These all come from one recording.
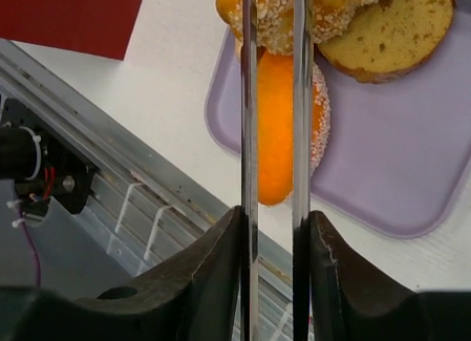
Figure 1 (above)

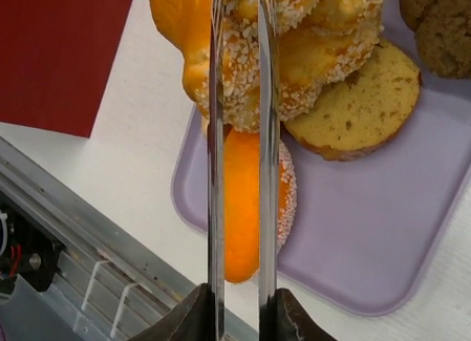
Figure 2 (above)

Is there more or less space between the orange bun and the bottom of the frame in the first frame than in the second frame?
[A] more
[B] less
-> A
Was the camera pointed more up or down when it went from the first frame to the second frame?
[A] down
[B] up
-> B
